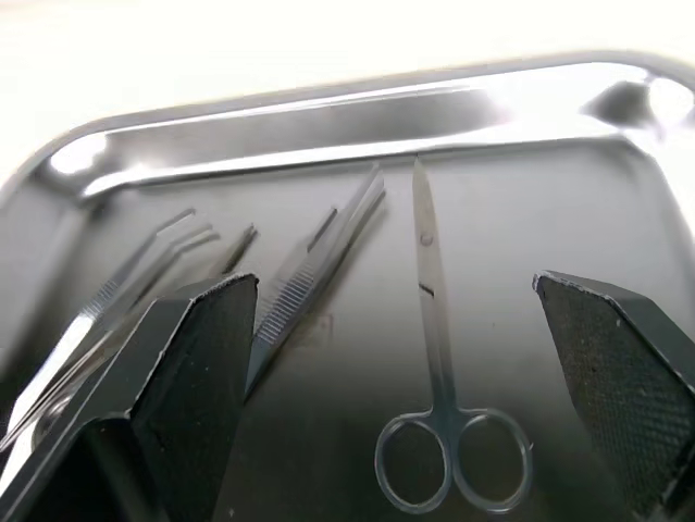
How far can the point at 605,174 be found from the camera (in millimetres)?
139

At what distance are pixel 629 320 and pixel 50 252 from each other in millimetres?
194

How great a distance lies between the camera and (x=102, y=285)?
0.156m

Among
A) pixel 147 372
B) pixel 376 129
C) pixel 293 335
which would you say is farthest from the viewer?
pixel 376 129

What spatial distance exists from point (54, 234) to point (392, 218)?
13.8cm

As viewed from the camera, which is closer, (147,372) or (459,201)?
(147,372)

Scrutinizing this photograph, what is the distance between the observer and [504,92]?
0.471ft

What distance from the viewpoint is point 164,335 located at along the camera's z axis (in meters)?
0.063

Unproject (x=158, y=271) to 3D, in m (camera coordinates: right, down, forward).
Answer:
(-0.070, 0.004, 0.157)

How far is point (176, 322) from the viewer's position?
0.066 meters

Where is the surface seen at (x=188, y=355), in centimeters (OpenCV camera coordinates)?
(-2.4, 1.4, 6.5)

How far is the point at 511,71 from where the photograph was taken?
138 mm

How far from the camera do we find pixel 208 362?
71mm

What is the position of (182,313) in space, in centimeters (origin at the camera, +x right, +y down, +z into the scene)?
(-2.6, 0.8, 6.8)

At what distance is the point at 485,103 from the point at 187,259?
0.121 metres

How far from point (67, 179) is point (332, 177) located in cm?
11.4

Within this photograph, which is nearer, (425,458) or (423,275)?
(425,458)

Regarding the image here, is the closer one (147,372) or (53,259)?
(147,372)

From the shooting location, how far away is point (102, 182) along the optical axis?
0.604 ft

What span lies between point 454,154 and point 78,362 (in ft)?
0.485

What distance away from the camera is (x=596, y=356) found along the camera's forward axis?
7.7 centimetres

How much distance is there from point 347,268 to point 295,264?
1.8 centimetres

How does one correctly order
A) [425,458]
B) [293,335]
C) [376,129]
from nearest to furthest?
[425,458], [293,335], [376,129]
